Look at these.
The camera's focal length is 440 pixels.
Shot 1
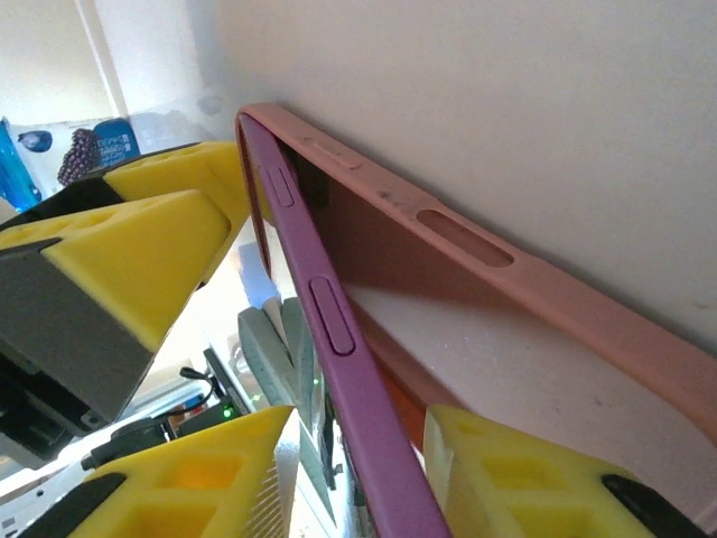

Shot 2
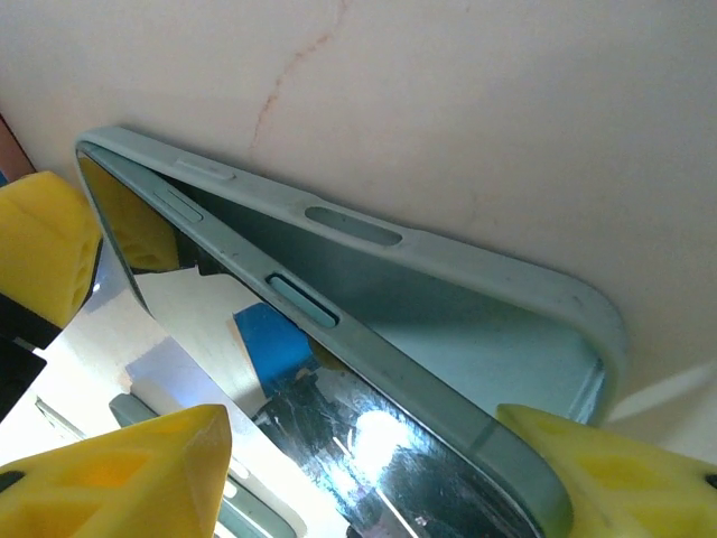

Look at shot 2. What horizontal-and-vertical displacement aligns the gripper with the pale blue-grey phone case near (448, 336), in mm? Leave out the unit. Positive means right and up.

(17, 20)

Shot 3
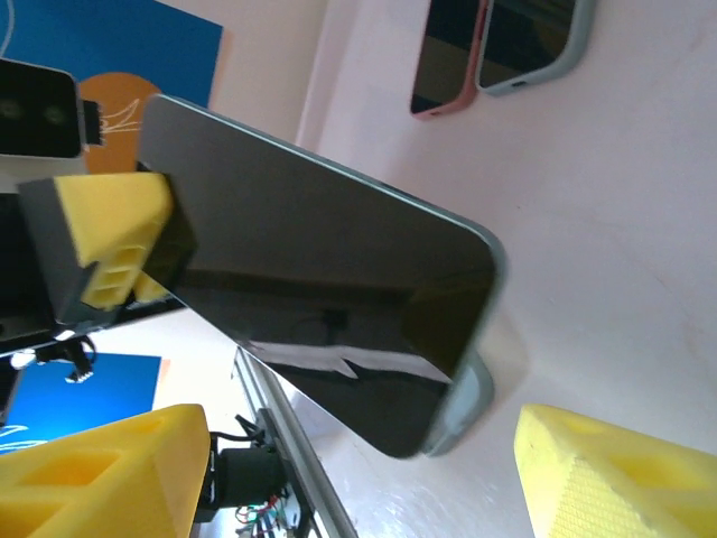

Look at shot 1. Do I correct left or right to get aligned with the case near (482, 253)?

right

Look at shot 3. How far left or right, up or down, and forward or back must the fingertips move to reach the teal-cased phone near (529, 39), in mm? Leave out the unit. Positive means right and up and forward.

(95, 77, 211)

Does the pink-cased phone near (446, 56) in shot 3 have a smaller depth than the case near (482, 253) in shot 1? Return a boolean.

false

